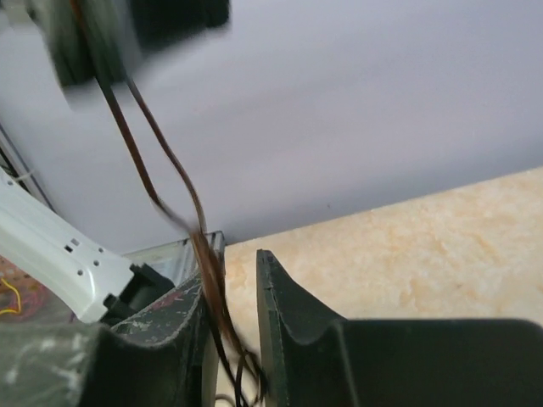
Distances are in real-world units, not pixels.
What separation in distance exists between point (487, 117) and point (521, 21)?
142 millimetres

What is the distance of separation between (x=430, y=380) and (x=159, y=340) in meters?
0.046

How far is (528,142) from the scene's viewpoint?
2.117ft

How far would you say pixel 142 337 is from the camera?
2.57 inches

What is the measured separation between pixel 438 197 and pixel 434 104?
0.153 m

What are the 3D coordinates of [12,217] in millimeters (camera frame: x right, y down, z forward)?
(-244, 13, 330)

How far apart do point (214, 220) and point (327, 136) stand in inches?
10.26

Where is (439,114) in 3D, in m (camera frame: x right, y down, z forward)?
(0.275, -0.147, 0.617)

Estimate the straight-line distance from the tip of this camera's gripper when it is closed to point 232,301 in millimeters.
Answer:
410

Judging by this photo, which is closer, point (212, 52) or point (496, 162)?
point (212, 52)

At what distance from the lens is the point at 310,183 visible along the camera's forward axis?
669 mm

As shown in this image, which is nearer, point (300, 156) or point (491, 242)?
point (491, 242)

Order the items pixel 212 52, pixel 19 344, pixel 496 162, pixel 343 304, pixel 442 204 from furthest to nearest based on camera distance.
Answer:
pixel 496 162 → pixel 442 204 → pixel 212 52 → pixel 343 304 → pixel 19 344

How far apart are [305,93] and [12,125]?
0.495 m

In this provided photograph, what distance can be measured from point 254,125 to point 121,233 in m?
0.342

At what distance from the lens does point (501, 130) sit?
2.077 feet

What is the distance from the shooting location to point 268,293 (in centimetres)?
9.8

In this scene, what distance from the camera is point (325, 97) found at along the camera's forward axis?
59.9cm

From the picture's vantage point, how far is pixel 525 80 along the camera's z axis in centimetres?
59.7

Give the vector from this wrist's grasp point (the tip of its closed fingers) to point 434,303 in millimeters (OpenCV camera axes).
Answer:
(205, 96, 293)

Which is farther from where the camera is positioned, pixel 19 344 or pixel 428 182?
pixel 428 182

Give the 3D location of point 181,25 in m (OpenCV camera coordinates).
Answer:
(-0.031, -0.061, 0.124)

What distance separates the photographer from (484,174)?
669 millimetres

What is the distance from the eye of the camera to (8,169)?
1.980ft

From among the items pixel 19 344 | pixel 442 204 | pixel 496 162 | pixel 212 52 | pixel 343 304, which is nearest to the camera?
pixel 19 344

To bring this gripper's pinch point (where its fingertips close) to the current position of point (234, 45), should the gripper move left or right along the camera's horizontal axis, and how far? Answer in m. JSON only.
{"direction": "left", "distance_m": 0.045}

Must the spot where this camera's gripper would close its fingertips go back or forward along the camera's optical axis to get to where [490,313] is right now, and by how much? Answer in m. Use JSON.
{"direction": "forward", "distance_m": 0.263}
